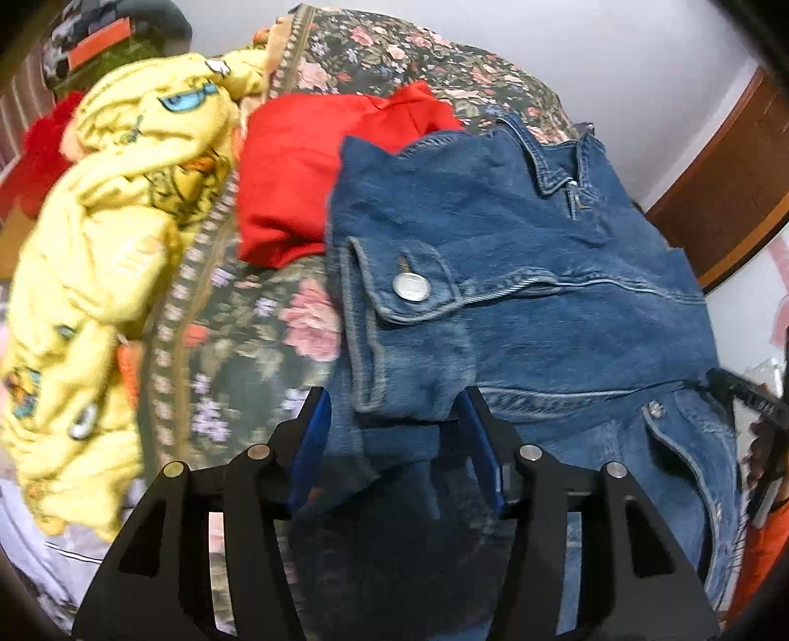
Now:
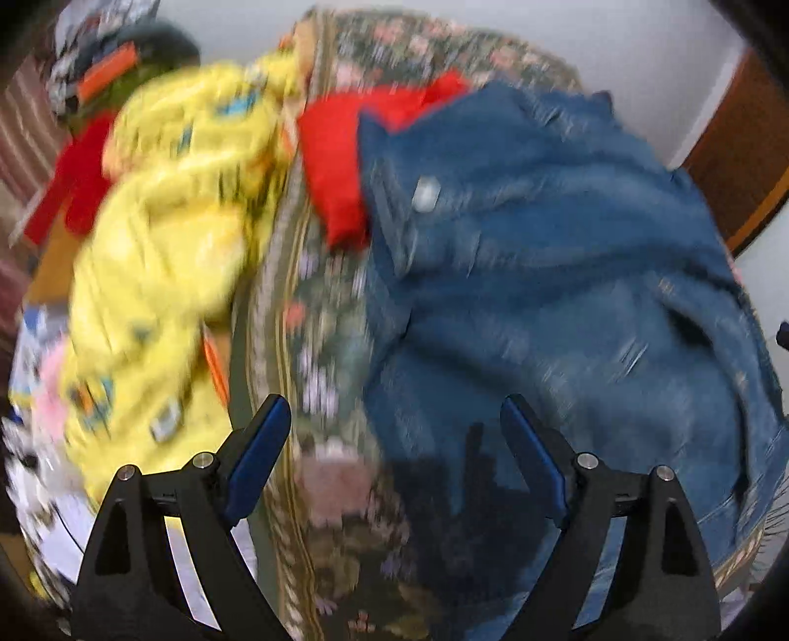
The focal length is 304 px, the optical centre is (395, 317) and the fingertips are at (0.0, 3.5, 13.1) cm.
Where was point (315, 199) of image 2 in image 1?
[245, 210]
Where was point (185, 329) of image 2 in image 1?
[101, 331]
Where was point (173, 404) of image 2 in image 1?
[90, 406]
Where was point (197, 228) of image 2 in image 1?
[121, 228]
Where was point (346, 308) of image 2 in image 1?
[246, 329]
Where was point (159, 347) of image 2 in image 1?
[79, 348]
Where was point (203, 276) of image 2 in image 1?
[122, 279]
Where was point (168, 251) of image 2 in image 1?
[94, 248]
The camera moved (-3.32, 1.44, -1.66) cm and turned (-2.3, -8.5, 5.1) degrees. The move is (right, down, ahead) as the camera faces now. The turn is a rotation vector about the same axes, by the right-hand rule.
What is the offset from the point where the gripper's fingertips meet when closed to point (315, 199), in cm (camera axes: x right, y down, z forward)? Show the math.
Same point in image 1: (245, 210)
Lens distortion: too large to triangulate
Depth by eye ≈ 23.6 cm
Right of the camera ≈ -6.7 cm
Down from the camera ≈ -9.9 cm
Offset = (right, down, depth) - fingertips = (-6.7, -9.9, 23.6) - (0.0, 3.5, 13.1) = (-6.7, -13.4, 10.5) cm
Between the fingers? no
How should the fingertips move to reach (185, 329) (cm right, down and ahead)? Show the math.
Same point in image 1: (101, 331)
Lens distortion: too large to triangulate
Depth by eye ≈ 19.8 cm
Right of the camera ≈ -16.7 cm
Down from the camera ≈ 0.9 cm
Offset = (right, down, depth) - fingertips = (-16.7, 0.9, 19.8) - (0.0, 3.5, 13.1) = (-16.7, -2.6, 6.7) cm
Between the fingers? no
